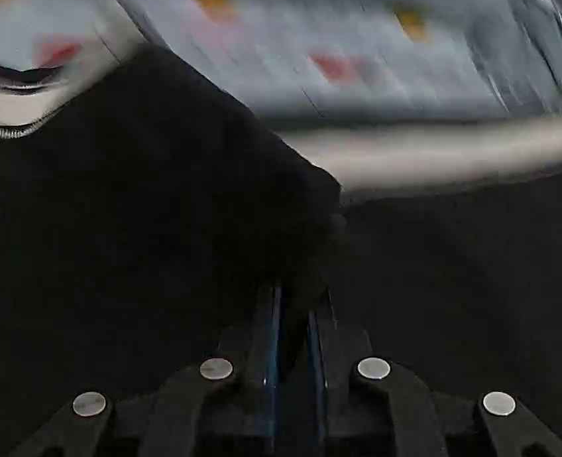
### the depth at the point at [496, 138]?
30.2 cm

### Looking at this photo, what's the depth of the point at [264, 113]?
28.8 cm

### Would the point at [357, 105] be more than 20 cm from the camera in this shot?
yes

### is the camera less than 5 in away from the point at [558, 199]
no

